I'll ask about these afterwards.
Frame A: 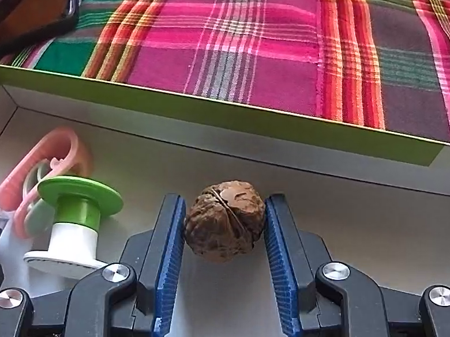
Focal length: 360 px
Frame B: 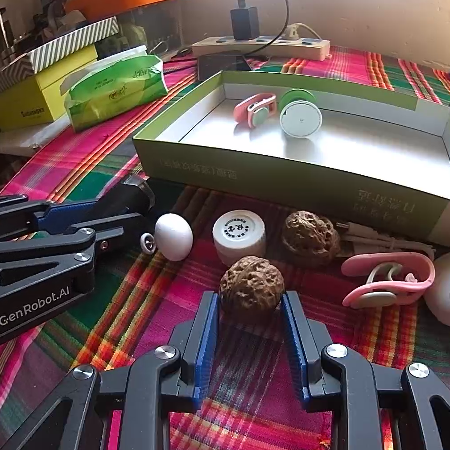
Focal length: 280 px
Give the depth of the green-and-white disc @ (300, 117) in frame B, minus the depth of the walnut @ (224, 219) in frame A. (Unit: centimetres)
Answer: 9.6 cm.
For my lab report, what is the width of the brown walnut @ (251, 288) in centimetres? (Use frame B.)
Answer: 2.8 cm.
